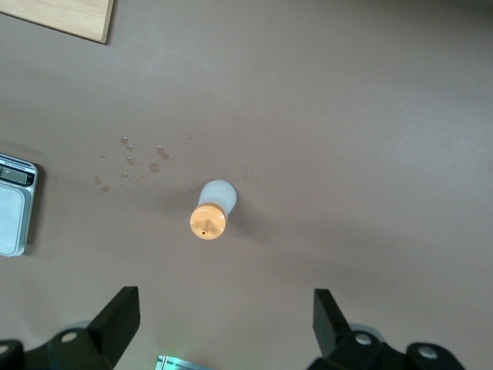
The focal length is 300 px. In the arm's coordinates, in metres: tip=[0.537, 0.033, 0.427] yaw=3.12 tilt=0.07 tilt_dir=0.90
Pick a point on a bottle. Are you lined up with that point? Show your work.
Bottle: pixel (218, 196)
Where the gripper would land: (250, 179)
Error right in the picture ≈ -0.052 m
Error up in the picture ≈ -0.016 m
Picture right, in the arm's axes = (cos(yaw), sin(yaw)) = (cos(3.12), sin(3.12)) = (-1.000, 0.022)
Picture up, in the arm's axes = (-sin(yaw), cos(yaw)) = (-0.022, -1.000)
Move = error right × picture right + error up × picture up = -0.052 × (-1.000, 0.022) + (-0.016) × (-0.022, -1.000) = (0.052, 0.015) m
Goal = tip + move = (0.537, 0.033) + (0.052, 0.015) = (0.589, 0.048) m
Length of the move = √(0.052² + 0.015²) = 0.054 m
Lined up (within 0.02 m)? 0.054 ≥ 0.02, so no
